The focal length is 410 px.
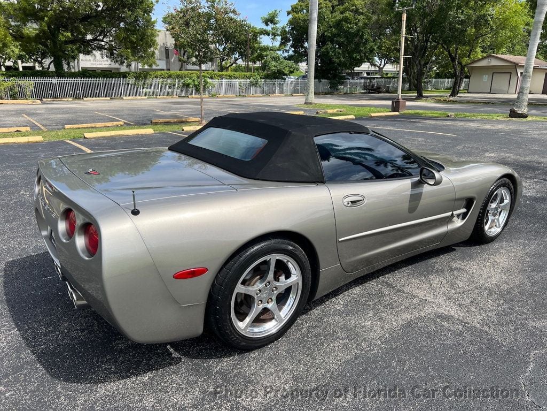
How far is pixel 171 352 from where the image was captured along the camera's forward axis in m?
2.53

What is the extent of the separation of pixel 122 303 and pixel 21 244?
8.37 ft

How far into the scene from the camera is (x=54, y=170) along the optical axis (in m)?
2.85

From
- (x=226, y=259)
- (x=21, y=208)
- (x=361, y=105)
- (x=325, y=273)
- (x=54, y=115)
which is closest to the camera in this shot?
(x=226, y=259)

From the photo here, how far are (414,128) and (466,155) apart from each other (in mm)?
4981

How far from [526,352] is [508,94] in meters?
50.9

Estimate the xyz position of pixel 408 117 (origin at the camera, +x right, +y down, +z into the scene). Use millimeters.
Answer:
(5891, -3823, 17703)

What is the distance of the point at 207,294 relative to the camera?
225 cm

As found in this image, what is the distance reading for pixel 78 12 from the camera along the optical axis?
26.1m

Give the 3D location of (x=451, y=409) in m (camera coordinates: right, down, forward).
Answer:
(0.94, 1.07, 2.14)

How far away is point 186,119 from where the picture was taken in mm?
14484

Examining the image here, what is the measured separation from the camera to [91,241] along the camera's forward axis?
6.89ft

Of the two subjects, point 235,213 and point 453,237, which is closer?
point 235,213

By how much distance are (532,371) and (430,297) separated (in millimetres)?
911

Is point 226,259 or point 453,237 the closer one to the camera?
point 226,259

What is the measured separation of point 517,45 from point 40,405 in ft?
244

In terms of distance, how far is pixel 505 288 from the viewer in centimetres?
341

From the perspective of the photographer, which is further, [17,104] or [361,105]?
[361,105]

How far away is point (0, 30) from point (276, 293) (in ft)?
91.8

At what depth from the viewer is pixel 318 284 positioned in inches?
110

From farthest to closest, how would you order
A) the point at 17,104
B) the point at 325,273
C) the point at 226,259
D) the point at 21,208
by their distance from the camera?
the point at 17,104
the point at 21,208
the point at 325,273
the point at 226,259

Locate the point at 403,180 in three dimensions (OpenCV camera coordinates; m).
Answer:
(1.04, -0.20, 3.25)

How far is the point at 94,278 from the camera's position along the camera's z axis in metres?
2.02
